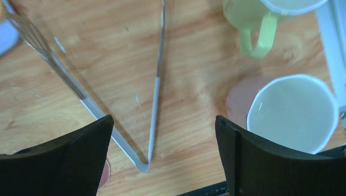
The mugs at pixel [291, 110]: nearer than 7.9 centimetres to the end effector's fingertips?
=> no
